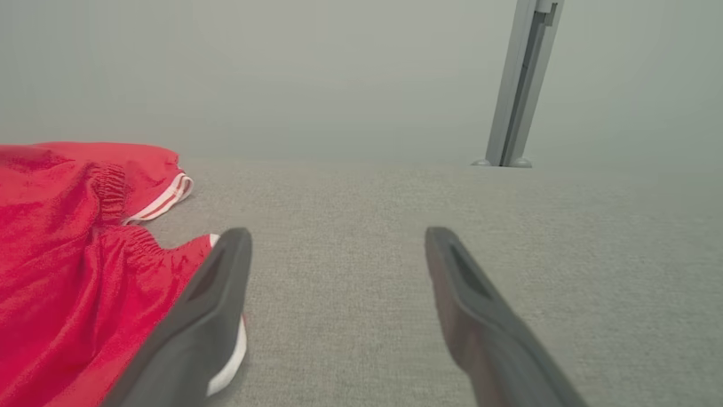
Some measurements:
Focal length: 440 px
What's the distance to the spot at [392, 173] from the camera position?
Looking through the camera, the spot at [392, 173] is about 16.8 in away.
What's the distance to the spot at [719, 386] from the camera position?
Looking through the camera, the spot at [719, 386] is about 8.6 in away.
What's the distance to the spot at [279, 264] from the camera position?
Looking through the camera, the spot at [279, 264] is about 11.3 in away.
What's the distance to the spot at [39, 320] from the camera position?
Looking through the camera, the spot at [39, 320] is about 7.8 in away.
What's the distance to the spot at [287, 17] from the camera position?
Looking through the camera, the spot at [287, 17] is about 26.1 in away.
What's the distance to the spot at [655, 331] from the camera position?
Looking through the camera, the spot at [655, 331] is about 9.8 in away.
